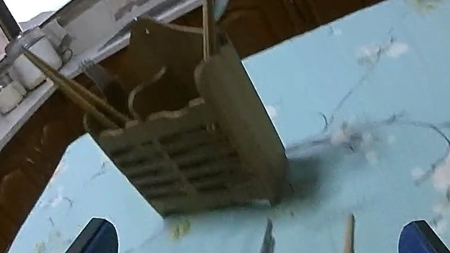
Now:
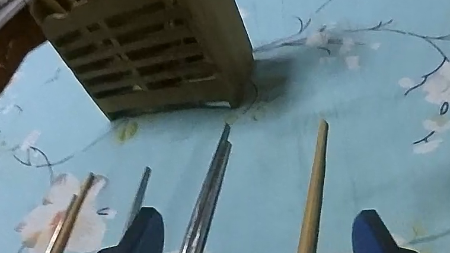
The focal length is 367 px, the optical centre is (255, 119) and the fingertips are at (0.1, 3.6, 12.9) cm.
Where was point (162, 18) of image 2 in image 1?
[206, 137]
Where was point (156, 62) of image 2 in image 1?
[203, 172]
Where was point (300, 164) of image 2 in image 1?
out of view
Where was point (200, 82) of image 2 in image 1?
[243, 187]
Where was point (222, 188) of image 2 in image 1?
out of view
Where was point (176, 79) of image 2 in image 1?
[222, 185]
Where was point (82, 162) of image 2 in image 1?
out of view
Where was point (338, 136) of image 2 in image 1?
[363, 227]
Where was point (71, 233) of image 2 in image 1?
out of view
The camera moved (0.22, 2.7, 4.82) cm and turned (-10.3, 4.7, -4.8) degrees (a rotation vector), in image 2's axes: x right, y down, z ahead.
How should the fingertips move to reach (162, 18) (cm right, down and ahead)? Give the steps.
Same point in image 1: (206, 137)
Lens distortion: too large to triangulate
Depth by eye ≈ 23.3 cm
Right of the camera ≈ -6.2 cm
Down from the camera ≈ -6.8 cm
Offset = (right, down, depth) - fingertips = (-6.2, -6.8, 23.3) - (0.1, 3.6, 12.9) = (-6.3, -10.4, 10.4) cm
Is that point where the fingertips would close? no
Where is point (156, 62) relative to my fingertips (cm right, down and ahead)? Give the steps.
Same point in image 1: (203, 172)
Lens distortion: too large to triangulate
Depth by eye ≈ 26.3 cm
Right of the camera ≈ -7.4 cm
Down from the camera ≈ -4.3 cm
Offset = (right, down, depth) - fingertips = (-7.4, -4.3, 26.3) - (0.1, 3.6, 12.9) = (-7.5, -7.9, 13.4) cm
Is that point where the fingertips would close? no
